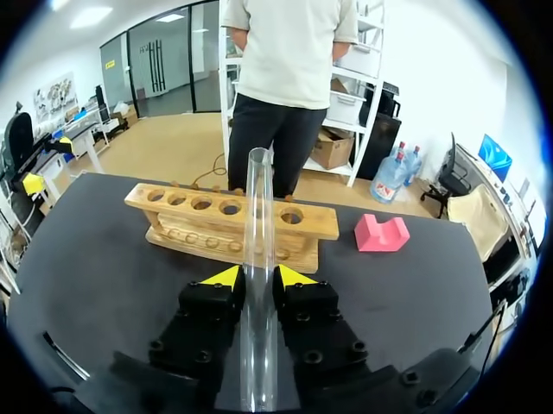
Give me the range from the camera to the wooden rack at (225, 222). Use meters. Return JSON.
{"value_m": 0.161}
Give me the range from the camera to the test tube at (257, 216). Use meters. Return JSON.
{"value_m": 0.127}
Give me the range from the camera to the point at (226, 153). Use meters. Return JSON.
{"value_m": 1.510}
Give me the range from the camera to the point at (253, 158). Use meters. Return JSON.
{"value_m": 0.171}
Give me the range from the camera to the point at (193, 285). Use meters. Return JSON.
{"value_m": 0.077}
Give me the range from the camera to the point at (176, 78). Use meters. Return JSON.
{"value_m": 2.492}
